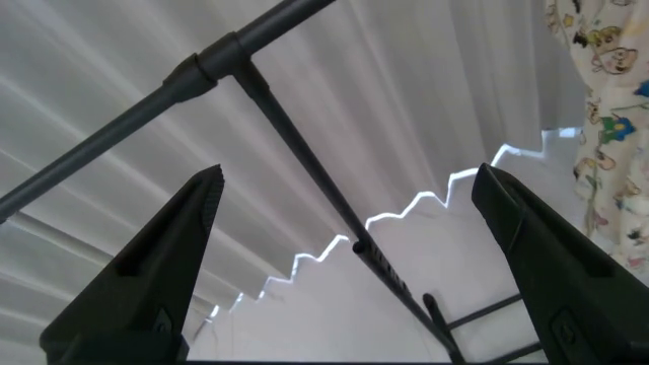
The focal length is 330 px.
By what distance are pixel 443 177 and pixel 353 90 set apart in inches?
22.74

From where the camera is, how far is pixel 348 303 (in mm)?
1249

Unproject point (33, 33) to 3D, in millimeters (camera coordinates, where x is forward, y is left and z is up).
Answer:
(697, 621, 326)

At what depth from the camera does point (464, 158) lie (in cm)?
129.6

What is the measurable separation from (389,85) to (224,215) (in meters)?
0.71

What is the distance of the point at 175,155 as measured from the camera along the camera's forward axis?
967mm

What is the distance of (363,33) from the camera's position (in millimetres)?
889

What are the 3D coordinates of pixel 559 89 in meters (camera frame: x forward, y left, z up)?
(1.172, -0.856, 0.345)

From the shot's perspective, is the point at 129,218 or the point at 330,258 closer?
the point at 129,218

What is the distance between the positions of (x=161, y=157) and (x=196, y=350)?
0.94m

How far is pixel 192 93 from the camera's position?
0.957 feet

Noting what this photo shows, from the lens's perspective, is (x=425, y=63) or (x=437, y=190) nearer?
(x=425, y=63)

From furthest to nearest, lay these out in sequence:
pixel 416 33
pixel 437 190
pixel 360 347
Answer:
pixel 437 190
pixel 360 347
pixel 416 33

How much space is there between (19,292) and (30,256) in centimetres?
23.2

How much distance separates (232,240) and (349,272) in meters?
0.48

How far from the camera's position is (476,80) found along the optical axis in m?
1.06

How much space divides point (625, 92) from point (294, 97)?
28.81 inches

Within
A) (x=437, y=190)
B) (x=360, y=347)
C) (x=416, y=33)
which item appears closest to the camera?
(x=416, y=33)

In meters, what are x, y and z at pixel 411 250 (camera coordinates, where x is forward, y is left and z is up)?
(1.264, -0.342, -0.255)

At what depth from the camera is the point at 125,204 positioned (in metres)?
1.00

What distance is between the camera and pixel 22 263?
103.1 cm

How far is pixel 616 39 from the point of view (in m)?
0.41

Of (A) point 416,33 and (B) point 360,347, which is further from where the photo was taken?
(B) point 360,347
